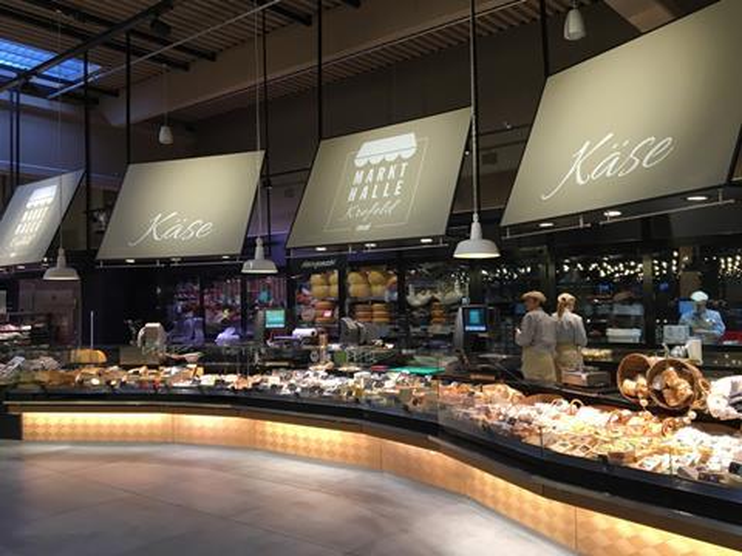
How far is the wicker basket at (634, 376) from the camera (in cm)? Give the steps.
Edge pixels: (640, 353), (630, 400)
Actual size ≈ 30.2 cm
Apparent size = √((640 - 630)² + (400 - 353)²) = 48 px
Focal length ≈ 670 px
Distance = focal length × actual size / apparent size = 670 × 30.2 / 48 = 421.5 cm
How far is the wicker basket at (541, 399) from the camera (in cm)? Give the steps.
Edge pixels: (523, 401), (564, 398)
Actual size ≈ 30.4 cm
Apparent size = √((564 - 523)² + (401 - 398)²) = 41 px
Distance = focal length × actual size / apparent size = 670 × 30.4 / 41 = 496.8 cm
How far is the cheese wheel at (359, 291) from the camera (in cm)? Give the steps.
Edge pixels: (348, 291), (370, 290)
Actual size ≈ 35.4 cm
Apparent size = √((370 - 348)² + (291 - 290)²) = 22 px
Distance = focal length × actual size / apparent size = 670 × 35.4 / 22 = 1078.1 cm
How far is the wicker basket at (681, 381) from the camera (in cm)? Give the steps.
Edge pixels: (646, 384), (708, 384)
Actual size ≈ 34.5 cm
Apparent size = 708 - 646 = 62 px
Distance = focal length × actual size / apparent size = 670 × 34.5 / 62 = 372.8 cm
